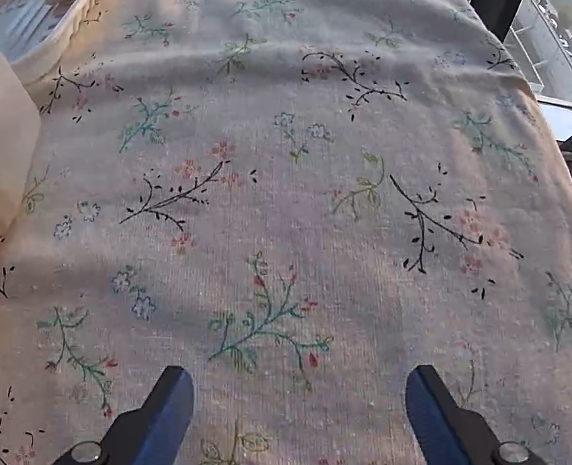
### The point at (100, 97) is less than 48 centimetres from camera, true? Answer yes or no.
Yes.

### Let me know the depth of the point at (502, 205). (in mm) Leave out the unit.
164

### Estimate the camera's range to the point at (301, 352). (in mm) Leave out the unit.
139

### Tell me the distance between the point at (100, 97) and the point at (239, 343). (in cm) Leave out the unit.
15.4

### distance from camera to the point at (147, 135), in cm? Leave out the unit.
18.6

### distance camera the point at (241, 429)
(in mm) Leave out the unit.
127

